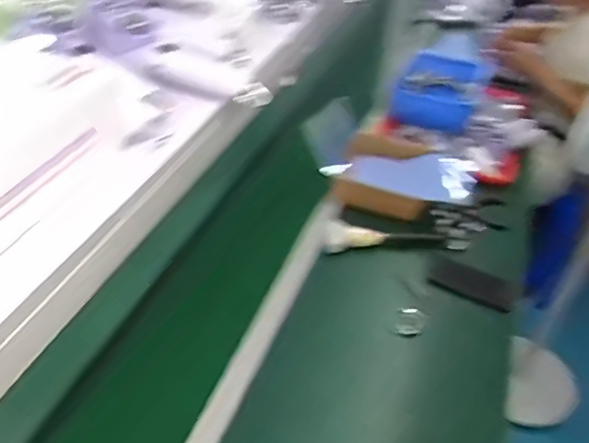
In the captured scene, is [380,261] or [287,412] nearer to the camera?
[380,261]

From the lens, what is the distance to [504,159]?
5.320 feet

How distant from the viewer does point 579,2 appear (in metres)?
2.212

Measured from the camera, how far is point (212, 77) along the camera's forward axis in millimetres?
677

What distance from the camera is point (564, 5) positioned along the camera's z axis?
2265 millimetres

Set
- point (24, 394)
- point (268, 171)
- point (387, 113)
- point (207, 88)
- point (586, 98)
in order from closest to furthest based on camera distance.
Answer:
point (207, 88) < point (24, 394) < point (268, 171) < point (387, 113) < point (586, 98)

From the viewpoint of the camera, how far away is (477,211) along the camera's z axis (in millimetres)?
1423

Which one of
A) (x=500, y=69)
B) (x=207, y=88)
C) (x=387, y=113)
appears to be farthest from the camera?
(x=500, y=69)

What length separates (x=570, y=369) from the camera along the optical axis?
6.909 ft

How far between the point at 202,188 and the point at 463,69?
3.799ft

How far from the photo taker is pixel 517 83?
6.739 ft

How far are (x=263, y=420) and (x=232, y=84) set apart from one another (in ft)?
5.807

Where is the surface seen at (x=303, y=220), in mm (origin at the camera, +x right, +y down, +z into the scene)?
(21, -3, 1339)

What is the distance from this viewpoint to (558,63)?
227.0 cm

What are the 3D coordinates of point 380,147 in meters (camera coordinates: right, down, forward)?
(0.230, -0.196, 1.606)

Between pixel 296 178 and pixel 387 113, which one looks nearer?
pixel 296 178

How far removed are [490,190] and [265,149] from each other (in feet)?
1.996

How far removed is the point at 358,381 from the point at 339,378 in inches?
2.75

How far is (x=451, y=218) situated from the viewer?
4.551 feet

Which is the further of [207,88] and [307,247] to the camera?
[307,247]

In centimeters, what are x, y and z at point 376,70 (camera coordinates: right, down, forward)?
(21.1, -38.6, 154.8)

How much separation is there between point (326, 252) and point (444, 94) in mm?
725

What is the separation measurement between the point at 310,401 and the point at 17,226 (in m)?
1.900
